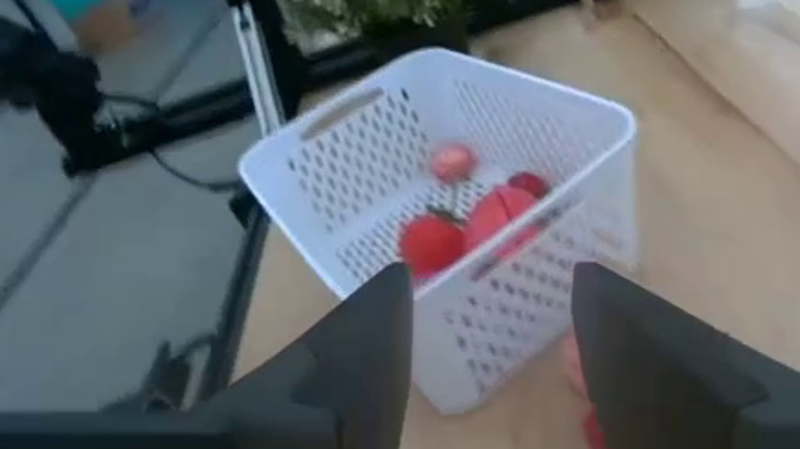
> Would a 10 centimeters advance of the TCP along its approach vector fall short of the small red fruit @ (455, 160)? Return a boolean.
True
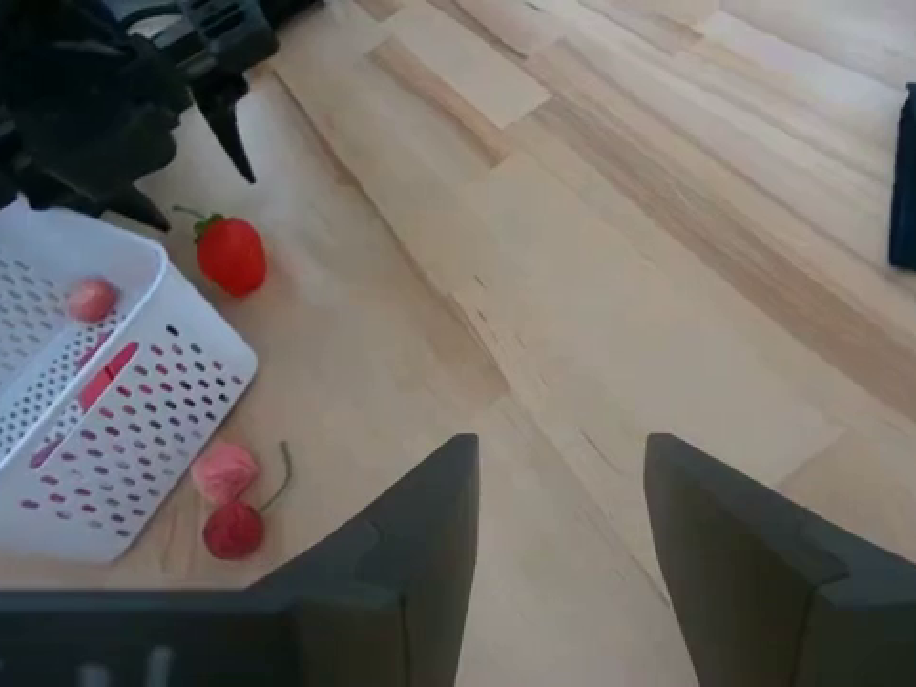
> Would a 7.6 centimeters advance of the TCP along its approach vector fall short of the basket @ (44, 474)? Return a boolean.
True
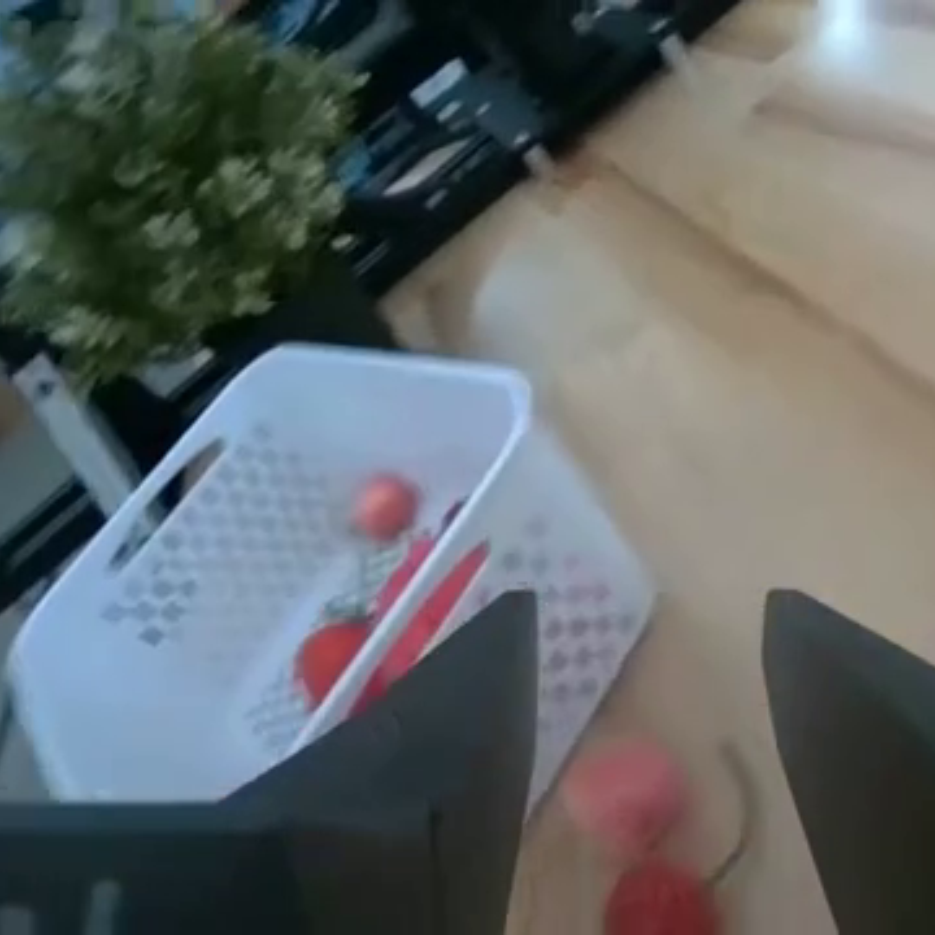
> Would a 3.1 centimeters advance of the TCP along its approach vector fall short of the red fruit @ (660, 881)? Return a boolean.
True
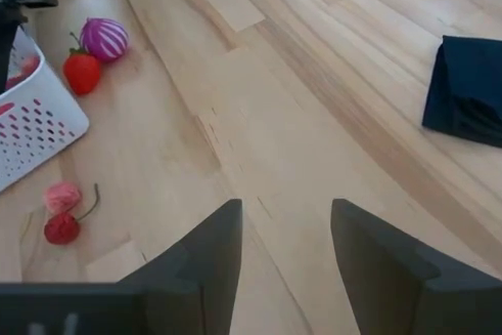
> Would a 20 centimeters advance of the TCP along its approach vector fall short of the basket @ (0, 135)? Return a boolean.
False
